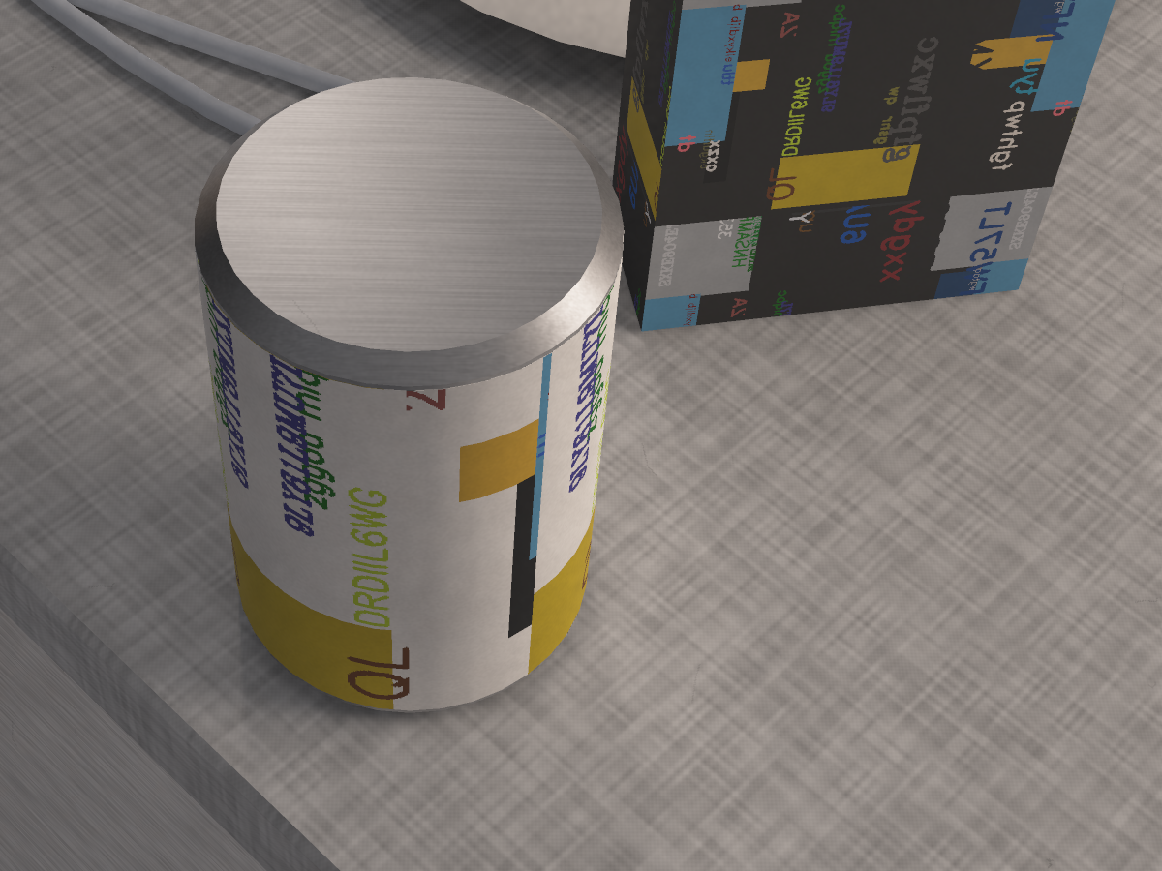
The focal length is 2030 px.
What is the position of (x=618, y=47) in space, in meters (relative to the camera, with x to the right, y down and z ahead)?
(0.010, -0.100, 0.522)

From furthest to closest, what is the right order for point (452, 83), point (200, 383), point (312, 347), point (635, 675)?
point (200, 383) > point (635, 675) > point (452, 83) > point (312, 347)

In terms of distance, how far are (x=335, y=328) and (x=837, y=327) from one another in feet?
0.610

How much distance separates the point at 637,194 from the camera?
466mm

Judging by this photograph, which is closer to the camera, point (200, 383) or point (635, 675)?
point (635, 675)

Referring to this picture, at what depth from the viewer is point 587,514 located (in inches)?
15.59

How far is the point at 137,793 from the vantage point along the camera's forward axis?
51.99 inches

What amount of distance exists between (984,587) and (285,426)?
17.1 cm

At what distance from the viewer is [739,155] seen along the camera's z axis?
1.444 feet

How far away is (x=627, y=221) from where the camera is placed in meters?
0.480

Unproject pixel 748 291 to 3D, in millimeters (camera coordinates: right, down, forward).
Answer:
(39, -34, 476)

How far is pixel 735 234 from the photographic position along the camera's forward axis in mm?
460

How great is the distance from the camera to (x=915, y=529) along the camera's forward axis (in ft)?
1.474

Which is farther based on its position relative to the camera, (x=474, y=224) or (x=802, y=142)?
(x=802, y=142)

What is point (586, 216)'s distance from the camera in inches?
13.75

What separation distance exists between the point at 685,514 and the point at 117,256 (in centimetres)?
15.2

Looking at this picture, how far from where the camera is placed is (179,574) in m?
0.430

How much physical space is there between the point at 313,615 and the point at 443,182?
0.296 feet

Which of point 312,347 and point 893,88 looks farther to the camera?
point 893,88

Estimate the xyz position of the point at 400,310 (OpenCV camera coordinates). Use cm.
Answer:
(-3.0, -2.1, 33.3)

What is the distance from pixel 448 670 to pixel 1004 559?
0.130 m

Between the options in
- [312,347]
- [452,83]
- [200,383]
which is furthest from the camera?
[200,383]
